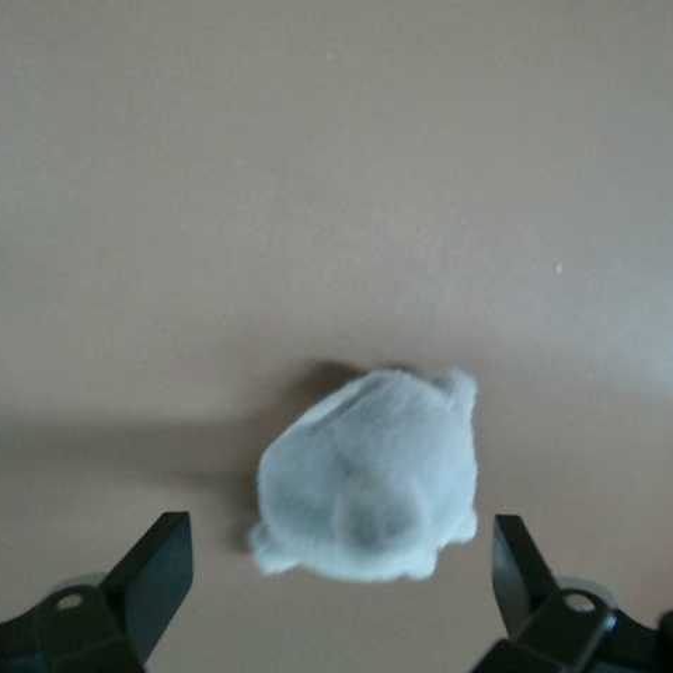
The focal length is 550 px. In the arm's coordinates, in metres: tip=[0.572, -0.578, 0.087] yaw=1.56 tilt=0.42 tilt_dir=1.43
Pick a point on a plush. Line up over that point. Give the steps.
Plush: pixel (369, 478)
Spot straight below the gripper: (306, 501)
Error right in the picture ≈ 0.019 m
Error up in the picture ≈ 0.010 m
Picture right, in the arm's axes = (cos(yaw), sin(yaw)) = (cos(1.56), sin(1.56)) = (0.011, 1.000)
Picture up, in the arm's axes = (-sin(yaw), cos(yaw)) = (-1.000, 0.011)
Move = error right × picture right + error up × picture up = 0.019 × (0.011, 1.000) + 0.010 × (-1.000, 0.011) = (-0.010, 0.019) m
New position = tip + move = (0.572, -0.578) + (-0.010, 0.019) = (0.562, -0.559) m
Distance to move = √((-0.010)² + 0.019²) = 0.021 m
Lined up already (within 0.02 m)? 0.021 ≥ 0.02, so no
